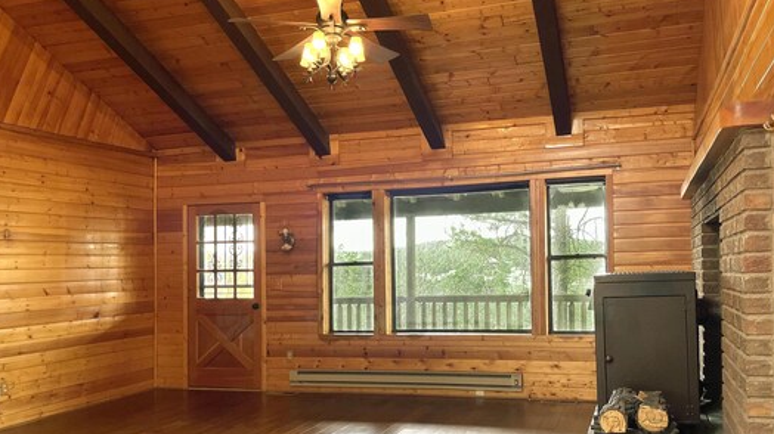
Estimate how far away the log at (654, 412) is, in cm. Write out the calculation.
Opposite edges: (653, 391), (653, 433)
Physical size ≈ 19.0 cm
Size in pixels = 433 - 391 = 42 px
Focal length ≈ 660 px
Depth = focal length · physical size / size in pixels = 660 · 19.0 / 42 = 298.6 cm
